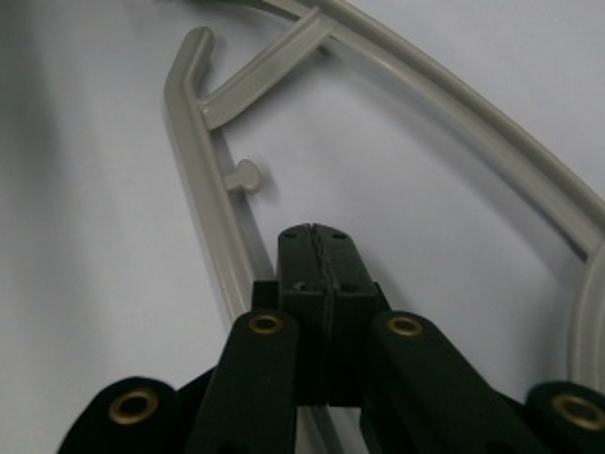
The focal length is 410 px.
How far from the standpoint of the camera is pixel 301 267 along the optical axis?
0.270 ft

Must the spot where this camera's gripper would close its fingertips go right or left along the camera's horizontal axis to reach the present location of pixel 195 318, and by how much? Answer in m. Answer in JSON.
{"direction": "left", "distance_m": 0.025}

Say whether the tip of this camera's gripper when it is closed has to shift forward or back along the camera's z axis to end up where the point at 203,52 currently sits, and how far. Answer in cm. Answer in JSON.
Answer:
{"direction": "forward", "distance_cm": 3.1}

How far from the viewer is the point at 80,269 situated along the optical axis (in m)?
0.125

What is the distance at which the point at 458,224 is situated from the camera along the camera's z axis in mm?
113

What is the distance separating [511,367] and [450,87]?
0.260 ft

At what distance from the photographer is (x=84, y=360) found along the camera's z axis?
9.3 cm

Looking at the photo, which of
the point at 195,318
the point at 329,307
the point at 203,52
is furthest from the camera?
the point at 203,52

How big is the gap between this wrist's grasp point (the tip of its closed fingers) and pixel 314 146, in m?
0.037

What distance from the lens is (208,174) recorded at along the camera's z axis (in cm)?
11.6

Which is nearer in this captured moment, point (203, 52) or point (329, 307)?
point (329, 307)

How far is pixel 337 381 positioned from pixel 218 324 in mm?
33

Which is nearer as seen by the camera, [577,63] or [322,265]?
[322,265]

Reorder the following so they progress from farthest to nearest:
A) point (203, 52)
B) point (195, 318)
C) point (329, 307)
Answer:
point (203, 52) → point (195, 318) → point (329, 307)

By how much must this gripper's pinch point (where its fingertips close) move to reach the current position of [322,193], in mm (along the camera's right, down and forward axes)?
(6, -16, 10)

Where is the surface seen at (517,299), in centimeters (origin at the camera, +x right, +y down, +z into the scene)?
(5.0, 1.7, 10.1)

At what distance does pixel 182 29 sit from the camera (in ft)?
0.522

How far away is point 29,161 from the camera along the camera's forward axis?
0.463ft

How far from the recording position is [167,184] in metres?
0.118

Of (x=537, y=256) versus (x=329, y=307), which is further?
(x=537, y=256)

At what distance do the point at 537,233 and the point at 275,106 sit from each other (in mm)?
87

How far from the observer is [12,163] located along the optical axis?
0.141m

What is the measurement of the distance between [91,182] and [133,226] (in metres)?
0.029

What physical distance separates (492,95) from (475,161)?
22 millimetres

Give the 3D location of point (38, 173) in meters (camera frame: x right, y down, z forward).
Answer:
(-0.095, -0.019, 0.139)

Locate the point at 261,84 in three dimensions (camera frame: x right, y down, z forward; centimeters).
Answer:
(-1.4, -4.7, 13.6)

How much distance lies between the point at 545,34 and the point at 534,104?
4.0 cm
